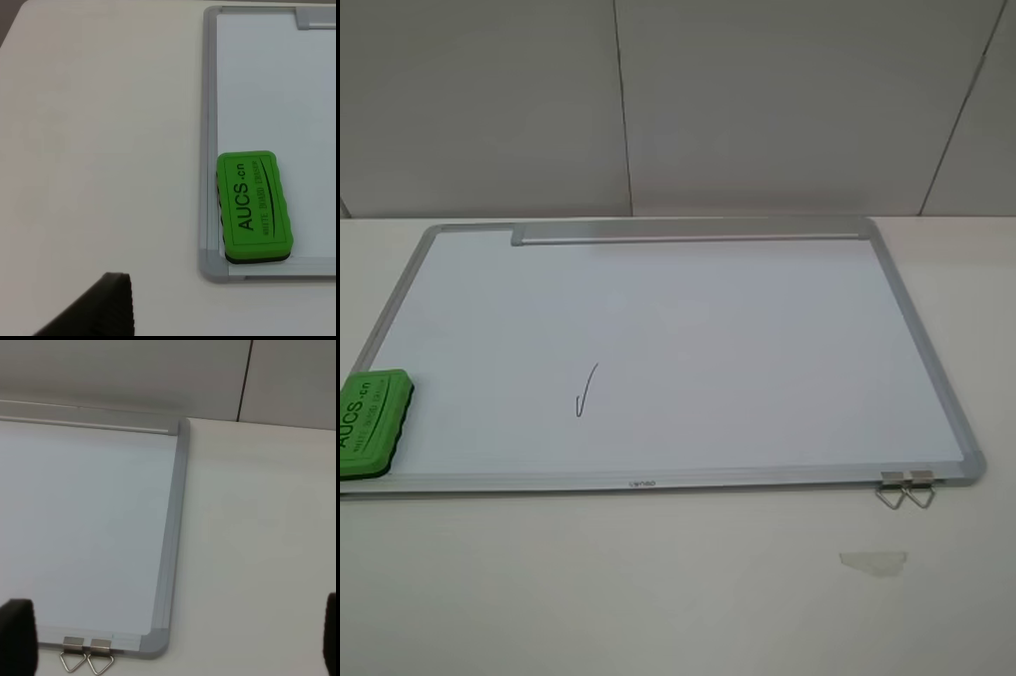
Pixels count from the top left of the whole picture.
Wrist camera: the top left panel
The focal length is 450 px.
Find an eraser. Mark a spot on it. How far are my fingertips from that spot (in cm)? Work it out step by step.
Where the fingertips would meet: at (243, 287), depth ≈ 12.4 cm
Eraser: at (255, 207), depth ≈ 41.3 cm
Forward = object depth - fingertip depth = 41.3 - 12.4 = 28.9 cm
Right of the fingertips ≈ 1.8 cm
Down from the fingertips ≈ -0.3 cm
Distance = √(forward² + right² + down²) = √(28.9² + 1.8² + (-0.3)²) = 29.0 cm
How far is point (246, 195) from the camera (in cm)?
42.1
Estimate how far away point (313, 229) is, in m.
0.434
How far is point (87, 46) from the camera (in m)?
0.581
